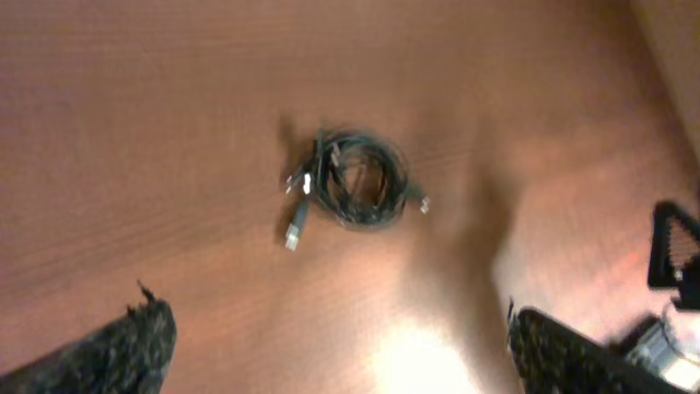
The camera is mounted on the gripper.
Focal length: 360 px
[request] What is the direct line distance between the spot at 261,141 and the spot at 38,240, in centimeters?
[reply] Approximately 18.7 cm
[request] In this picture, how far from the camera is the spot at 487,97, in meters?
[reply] Approximately 0.495 m
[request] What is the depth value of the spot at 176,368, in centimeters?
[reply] Approximately 27.6 cm
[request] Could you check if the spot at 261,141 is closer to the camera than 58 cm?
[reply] Yep
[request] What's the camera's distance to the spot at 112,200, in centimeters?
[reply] Approximately 28.0 cm
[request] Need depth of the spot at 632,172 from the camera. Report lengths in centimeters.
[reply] Approximately 62.0 cm
